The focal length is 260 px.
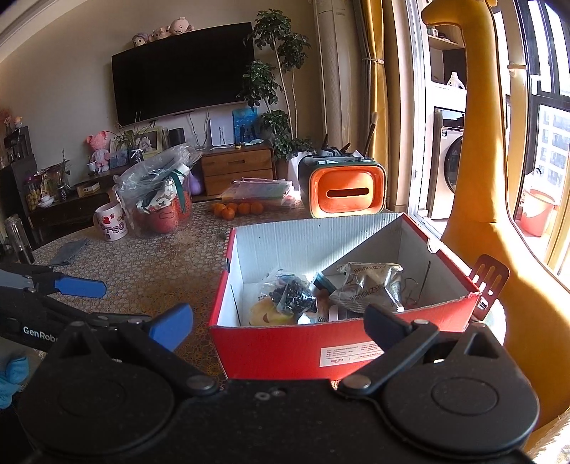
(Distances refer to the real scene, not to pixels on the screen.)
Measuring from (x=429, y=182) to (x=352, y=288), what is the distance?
1.699 metres

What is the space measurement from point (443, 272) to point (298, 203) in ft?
1.678

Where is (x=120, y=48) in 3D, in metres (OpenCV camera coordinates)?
(-1.346, -1.651, 1.474)

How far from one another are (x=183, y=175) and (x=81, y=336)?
625mm

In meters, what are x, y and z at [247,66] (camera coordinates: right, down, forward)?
(-0.221, -1.230, 1.550)

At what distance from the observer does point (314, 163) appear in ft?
1.846

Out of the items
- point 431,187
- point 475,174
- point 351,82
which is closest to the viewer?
point 475,174

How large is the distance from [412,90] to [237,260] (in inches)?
61.96

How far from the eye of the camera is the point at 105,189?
1826mm

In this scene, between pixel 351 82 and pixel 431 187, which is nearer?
pixel 351 82

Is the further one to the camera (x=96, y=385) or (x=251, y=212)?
(x=251, y=212)

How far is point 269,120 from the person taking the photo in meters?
1.791

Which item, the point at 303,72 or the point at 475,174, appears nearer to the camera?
the point at 475,174

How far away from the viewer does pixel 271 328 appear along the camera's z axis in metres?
0.210

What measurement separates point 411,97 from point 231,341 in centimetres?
169.7

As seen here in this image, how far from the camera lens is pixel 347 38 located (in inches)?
51.72

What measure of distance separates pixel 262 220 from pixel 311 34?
1673 millimetres

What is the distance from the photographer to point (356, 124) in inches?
63.28

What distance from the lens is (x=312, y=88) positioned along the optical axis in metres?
1.705

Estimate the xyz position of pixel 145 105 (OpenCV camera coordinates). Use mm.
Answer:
(-1071, -1100, 1715)

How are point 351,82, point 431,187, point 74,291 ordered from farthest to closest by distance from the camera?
point 431,187, point 351,82, point 74,291

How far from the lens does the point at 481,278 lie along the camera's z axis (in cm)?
27.8

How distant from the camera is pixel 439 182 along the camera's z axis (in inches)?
61.72
